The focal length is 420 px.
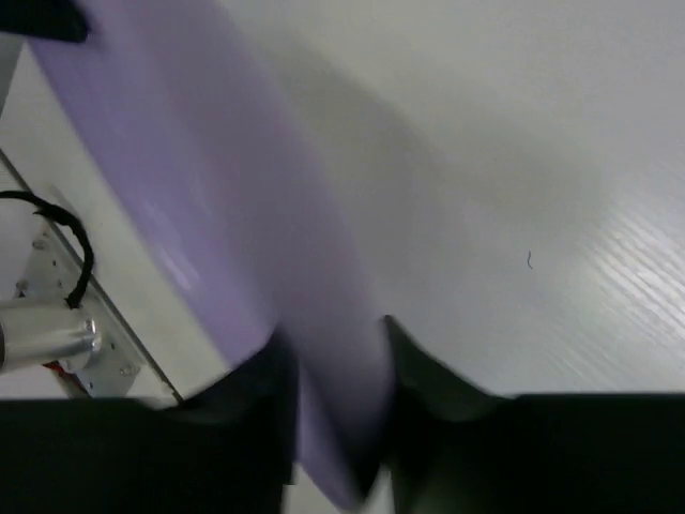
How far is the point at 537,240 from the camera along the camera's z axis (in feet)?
0.755

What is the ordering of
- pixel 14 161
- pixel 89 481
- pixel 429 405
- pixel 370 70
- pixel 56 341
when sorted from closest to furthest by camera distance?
pixel 89 481
pixel 429 405
pixel 370 70
pixel 56 341
pixel 14 161

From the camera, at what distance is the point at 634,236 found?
0.687 feet

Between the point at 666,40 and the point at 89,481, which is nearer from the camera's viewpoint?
the point at 89,481

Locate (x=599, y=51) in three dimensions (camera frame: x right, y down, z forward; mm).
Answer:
(126, -106, 210)

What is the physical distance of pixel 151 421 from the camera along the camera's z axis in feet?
0.113

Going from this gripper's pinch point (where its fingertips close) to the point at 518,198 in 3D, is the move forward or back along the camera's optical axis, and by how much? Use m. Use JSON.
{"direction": "forward", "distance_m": 0.084}

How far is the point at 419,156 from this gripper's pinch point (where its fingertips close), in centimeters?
14.5

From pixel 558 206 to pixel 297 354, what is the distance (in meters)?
0.179

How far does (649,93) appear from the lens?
20.2 cm

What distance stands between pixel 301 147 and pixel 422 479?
26.2 centimetres

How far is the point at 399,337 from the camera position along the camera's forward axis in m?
0.118

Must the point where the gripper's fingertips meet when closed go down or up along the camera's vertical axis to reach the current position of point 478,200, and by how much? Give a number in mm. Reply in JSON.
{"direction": "up", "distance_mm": 57}

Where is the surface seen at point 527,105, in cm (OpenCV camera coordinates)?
(9.6, -8.5, 22.7)

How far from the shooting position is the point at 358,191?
27.7cm

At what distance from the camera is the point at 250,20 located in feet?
1.005

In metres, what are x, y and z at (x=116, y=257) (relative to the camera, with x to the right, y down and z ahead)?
(-0.224, -0.005, 0.400)

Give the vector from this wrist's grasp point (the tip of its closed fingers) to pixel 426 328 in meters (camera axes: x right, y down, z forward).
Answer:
(0.050, 0.020, 0.114)

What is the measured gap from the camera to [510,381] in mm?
242

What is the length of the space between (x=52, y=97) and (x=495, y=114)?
44.0 centimetres

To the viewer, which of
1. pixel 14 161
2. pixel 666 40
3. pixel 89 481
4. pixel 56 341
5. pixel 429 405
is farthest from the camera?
pixel 14 161

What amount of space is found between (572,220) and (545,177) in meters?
0.027

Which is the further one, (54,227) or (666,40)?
(54,227)

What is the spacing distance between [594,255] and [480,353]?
8.3 centimetres

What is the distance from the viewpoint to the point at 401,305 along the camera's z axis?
0.270 m

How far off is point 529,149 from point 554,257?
60mm
